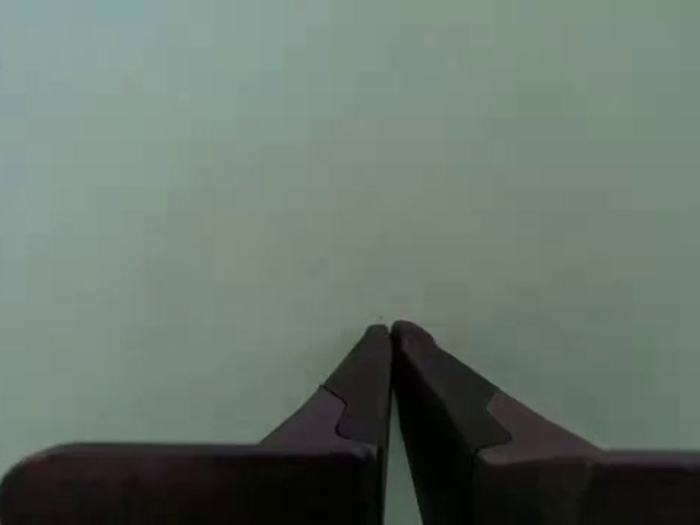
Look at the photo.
The photo places point x=407, y=43 at a depth of 11 cm.
Point x=222, y=209 sits 11 cm from the camera.
The camera is separated from point x=201, y=169 by 11 cm.
The distance between the lens and point x=277, y=266 is 11 cm.
The z-distance from the camera to point x=236, y=238 is 11 cm.
The estimated depth of point x=271, y=296 from the camera is 10 cm.
From the viewpoint of this photo, point x=516, y=196 is 11 cm away.
